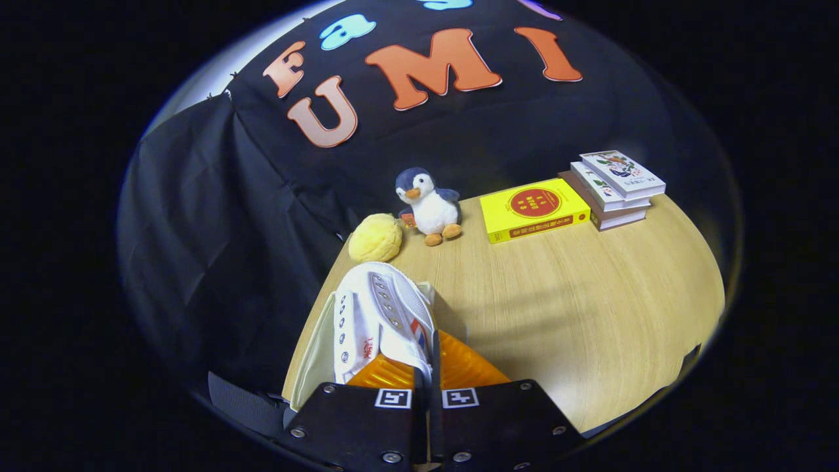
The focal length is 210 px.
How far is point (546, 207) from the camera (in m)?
0.46
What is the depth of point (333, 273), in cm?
68.1
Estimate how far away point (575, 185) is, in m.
0.48
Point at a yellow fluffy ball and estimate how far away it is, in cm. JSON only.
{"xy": [377, 236], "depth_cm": 55.1}
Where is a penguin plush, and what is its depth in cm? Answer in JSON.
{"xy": [435, 207], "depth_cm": 53.3}
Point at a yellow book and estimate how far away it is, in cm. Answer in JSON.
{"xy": [531, 208], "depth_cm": 47.5}
